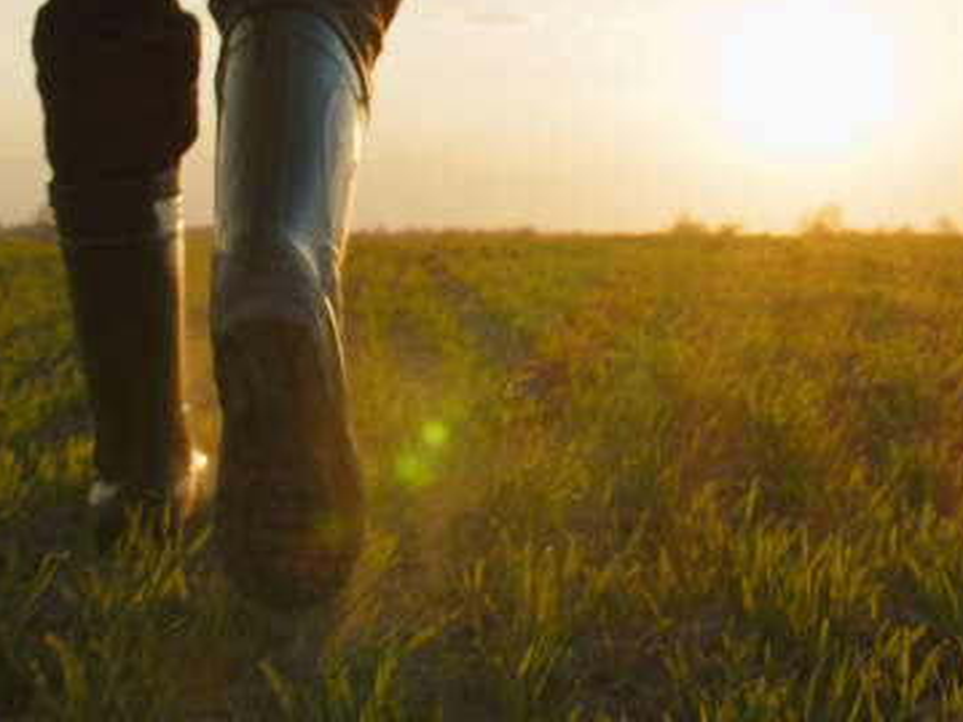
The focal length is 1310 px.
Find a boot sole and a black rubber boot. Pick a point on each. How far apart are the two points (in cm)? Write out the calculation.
Boot sole: pixel (285, 468), depth ~ 100.1 cm
Black rubber boot: pixel (285, 307), depth ~ 101.3 cm
Gap in the image plane ~ 12.2 cm
Depth gap = 101.3 - 100.1 = 1.2 cm
Straight-line distance = sqrt(gap in the image plane**2 + depth gap**2) = sqrt(12.2**2 + 1.2**2) = 12.3 cm
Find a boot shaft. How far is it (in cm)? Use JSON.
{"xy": [130, 328], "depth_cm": 128.1}
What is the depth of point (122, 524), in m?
1.286
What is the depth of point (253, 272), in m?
1.035
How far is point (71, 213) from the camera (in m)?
1.275
